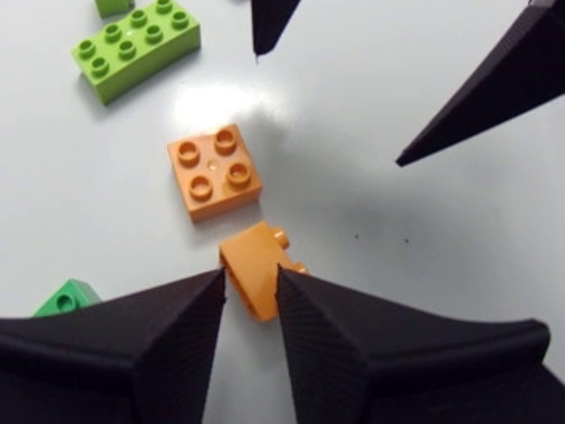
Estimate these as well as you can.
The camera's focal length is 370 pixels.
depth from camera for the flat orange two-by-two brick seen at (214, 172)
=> about 14.4 cm
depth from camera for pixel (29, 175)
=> about 14.8 cm
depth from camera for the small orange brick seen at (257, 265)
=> about 13.2 cm
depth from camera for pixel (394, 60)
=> about 20.0 cm
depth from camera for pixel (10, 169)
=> about 14.7 cm
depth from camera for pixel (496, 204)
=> about 18.4 cm
